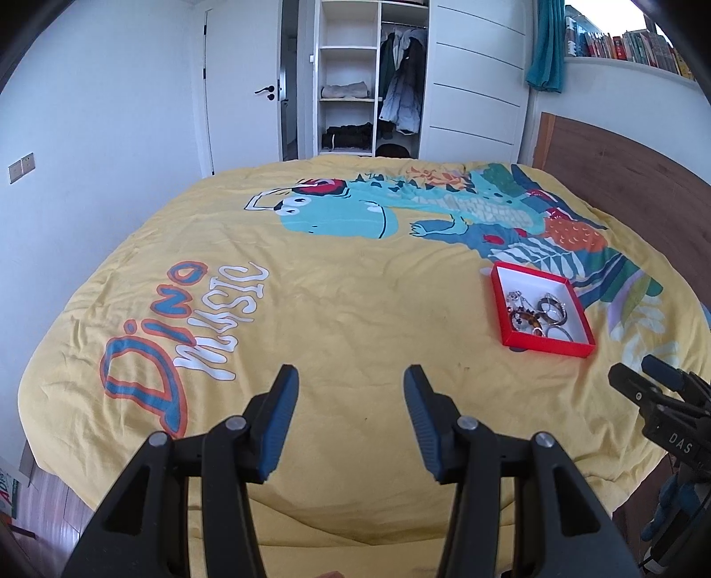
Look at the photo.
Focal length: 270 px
Operator: What's the depth of the surface at 251,454 in this frame?
(a) 6.7 cm
(b) 16.4 cm
(c) 10.5 cm
(d) 25.6 cm
Robot: (a)
Operator: Find the depth of the surface at 345,531.
(a) 9.6 cm
(b) 21.0 cm
Robot: (b)
Operator: The surface at 375,215 or the surface at 481,393, farther from camera?
(a) the surface at 481,393
(b) the surface at 375,215
Robot: (b)
Operator: In the actual world, the surface at 296,133 is how far from the surface at 356,237?
(a) 43.5 cm
(b) 87.2 cm
(c) 174.9 cm
(d) 350.6 cm
Robot: (c)
